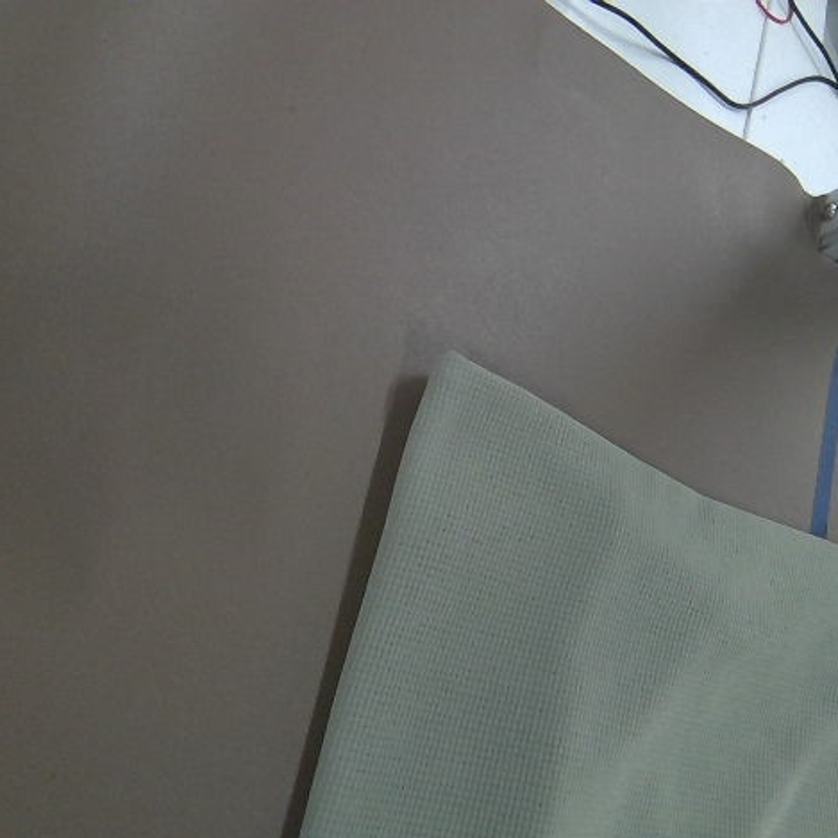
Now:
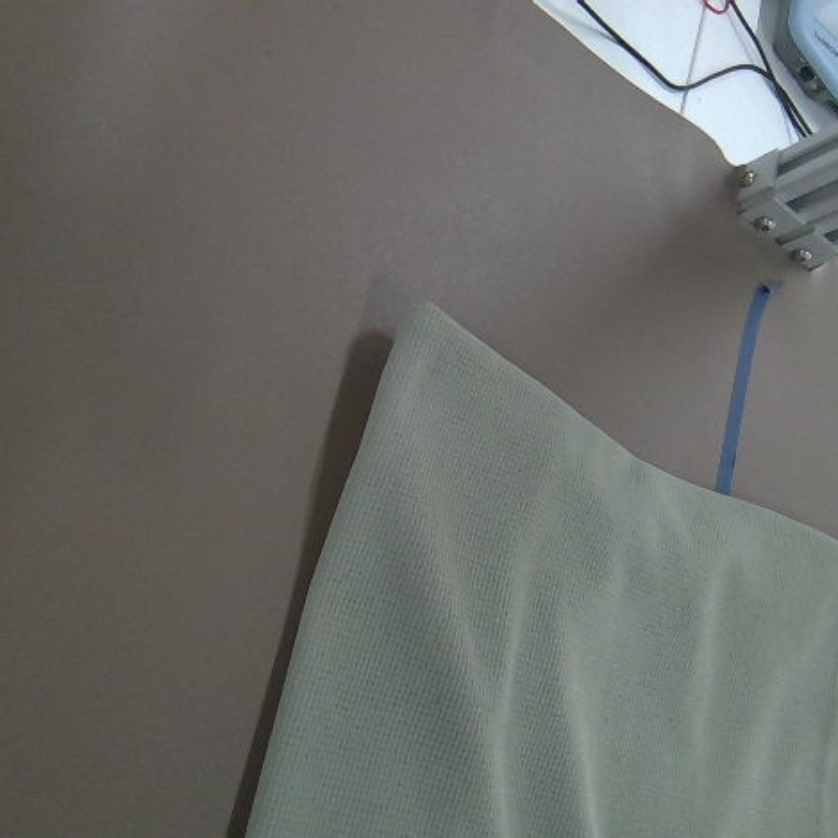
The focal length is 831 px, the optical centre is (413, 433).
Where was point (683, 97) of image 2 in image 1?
[746, 115]
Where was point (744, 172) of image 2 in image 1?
[825, 203]
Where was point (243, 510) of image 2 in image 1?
[273, 627]
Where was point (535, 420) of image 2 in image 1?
[600, 500]
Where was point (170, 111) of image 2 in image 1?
[185, 181]
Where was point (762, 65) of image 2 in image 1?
[830, 75]
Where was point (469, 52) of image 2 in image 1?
[514, 92]
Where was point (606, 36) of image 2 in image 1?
[660, 56]
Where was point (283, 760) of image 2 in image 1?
out of view
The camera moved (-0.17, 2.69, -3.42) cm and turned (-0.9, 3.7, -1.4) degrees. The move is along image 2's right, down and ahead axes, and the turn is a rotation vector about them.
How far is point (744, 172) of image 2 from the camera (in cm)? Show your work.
In image 1: (825, 203)
Lens distortion: small
Corrected for the turn = (825, 203) rotated by (0.9, -3.7, 1.4) degrees = (767, 205)
Shift in y = 205 - 172 = 33 px
Pixels from centre = 205 - 433 = -228 px
Depth = (focal length * move down - pixels from centre * move ahead) / shift = (831 * 2.69 - (-228) * (-3.42)) / 33 = (2235.39 - 779.76) / 33 = 1455.63 / 33 = 44.1 cm
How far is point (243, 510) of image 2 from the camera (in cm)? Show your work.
In image 1: (273, 627)
Lens distortion: small
Corrected for the turn = (273, 627) rotated by (0.9, -3.7, 1.4) degrees = (213, 612)
Shift in y = 612 - 510 = 102 px
Pixels from centre = 612 - 433 = 179 px
Depth = (focal length * move down - pixels from centre * move ahead) / shift = (831 * 2.69 - 179 * (-3.42)) / 102 = (2235.39 - (-612.18)) / 102 = 2847.57 / 102 = 27.9 cm
